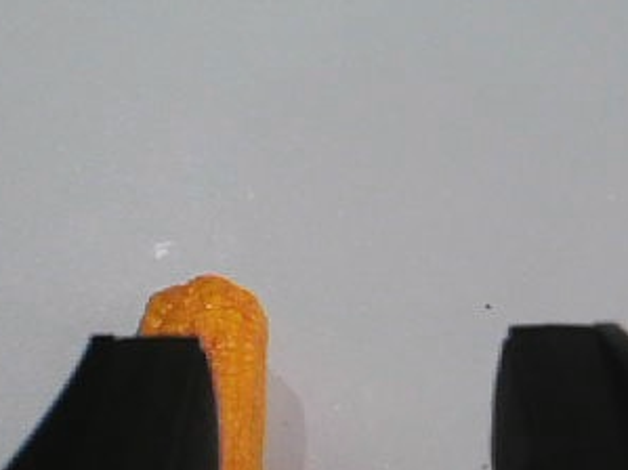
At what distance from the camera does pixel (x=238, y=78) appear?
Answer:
19.6 in.
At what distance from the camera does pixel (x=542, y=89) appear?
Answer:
18.7 in.
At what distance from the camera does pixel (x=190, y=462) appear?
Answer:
3.9 in.
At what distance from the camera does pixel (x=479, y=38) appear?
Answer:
19.7 in.
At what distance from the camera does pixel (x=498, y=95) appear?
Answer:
18.8 in.
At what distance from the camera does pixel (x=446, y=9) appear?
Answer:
20.4 in.
